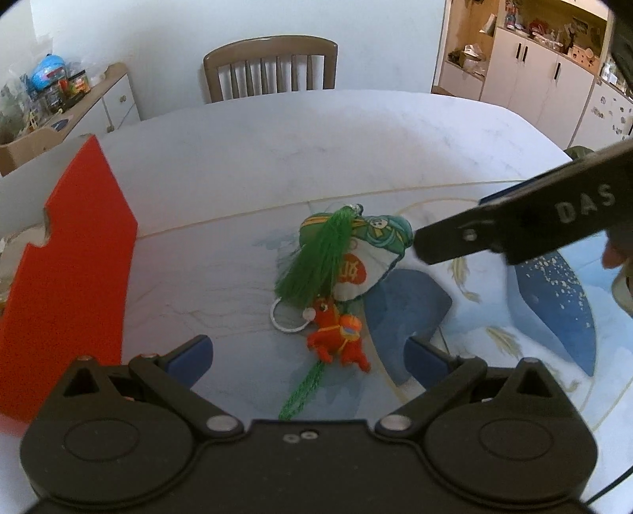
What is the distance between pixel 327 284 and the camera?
0.627 feet

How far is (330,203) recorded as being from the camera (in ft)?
0.913

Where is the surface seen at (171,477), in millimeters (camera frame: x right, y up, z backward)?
(-26, -38, -40)

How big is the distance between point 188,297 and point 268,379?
0.091m

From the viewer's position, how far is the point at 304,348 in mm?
195

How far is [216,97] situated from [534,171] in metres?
0.851

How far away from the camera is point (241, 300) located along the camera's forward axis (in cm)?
21.6

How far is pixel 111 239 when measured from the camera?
0.633ft

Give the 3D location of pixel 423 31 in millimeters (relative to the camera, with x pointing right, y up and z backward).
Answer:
(401, 874, -737)

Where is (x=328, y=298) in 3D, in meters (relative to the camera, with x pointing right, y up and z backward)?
(0.011, -0.016, -0.194)

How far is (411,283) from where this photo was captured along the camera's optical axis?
0.729ft

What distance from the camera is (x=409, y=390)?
17.5 cm

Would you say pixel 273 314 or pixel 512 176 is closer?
pixel 273 314

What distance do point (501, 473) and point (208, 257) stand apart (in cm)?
24.1

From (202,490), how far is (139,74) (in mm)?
1087

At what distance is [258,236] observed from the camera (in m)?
0.252

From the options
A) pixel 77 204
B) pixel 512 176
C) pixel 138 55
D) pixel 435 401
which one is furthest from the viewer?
pixel 138 55

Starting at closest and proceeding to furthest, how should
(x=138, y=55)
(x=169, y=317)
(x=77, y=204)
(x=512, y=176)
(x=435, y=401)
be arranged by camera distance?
(x=435, y=401)
(x=77, y=204)
(x=169, y=317)
(x=512, y=176)
(x=138, y=55)

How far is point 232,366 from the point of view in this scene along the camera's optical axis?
18.8 cm

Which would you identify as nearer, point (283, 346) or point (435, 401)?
point (435, 401)

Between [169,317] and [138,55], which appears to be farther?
[138,55]

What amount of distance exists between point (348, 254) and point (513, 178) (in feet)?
1.011

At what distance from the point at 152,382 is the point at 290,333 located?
133mm
